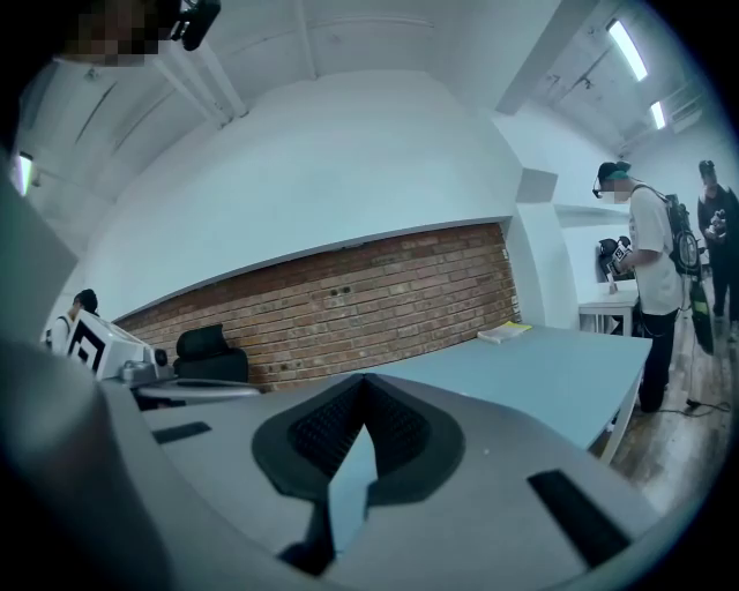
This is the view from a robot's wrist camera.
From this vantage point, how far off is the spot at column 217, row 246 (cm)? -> 80.1
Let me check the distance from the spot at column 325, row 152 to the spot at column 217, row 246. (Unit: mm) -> 820
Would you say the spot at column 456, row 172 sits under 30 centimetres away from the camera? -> Nope
